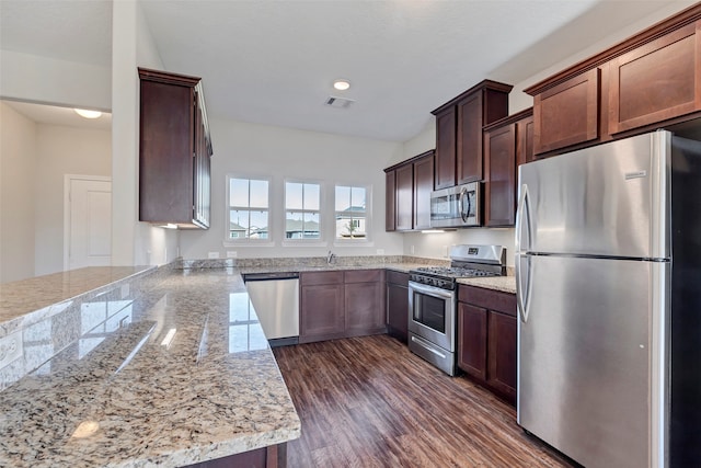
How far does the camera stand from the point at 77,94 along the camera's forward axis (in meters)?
2.77

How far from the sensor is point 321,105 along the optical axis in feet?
12.1

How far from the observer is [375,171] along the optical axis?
4.98 metres

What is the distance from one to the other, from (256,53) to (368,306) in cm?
308

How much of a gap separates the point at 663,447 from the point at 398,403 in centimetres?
153

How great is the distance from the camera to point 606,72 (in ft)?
6.16

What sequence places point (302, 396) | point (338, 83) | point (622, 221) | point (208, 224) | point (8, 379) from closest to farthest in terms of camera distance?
point (8, 379) < point (622, 221) < point (302, 396) < point (338, 83) < point (208, 224)

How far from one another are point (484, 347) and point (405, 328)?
1278mm

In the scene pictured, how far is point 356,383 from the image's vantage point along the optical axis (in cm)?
284

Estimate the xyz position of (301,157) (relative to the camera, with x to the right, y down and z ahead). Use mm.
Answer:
(-702, -1104, 4559)

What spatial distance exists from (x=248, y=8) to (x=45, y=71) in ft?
6.51

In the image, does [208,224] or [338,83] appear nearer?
[338,83]

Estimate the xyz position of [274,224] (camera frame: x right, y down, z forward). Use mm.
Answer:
(-1066, -138, 4434)

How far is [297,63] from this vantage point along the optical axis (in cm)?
281

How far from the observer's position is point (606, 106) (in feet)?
6.16

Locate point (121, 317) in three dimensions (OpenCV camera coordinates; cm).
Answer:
(-106, 38, 146)

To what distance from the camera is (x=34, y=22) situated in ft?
7.36

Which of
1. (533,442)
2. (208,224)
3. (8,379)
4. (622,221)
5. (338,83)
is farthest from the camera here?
(208,224)

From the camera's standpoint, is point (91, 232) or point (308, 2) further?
point (91, 232)

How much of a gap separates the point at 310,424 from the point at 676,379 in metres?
2.06

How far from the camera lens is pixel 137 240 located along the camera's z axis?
6.84ft

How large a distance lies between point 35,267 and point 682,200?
20.8ft
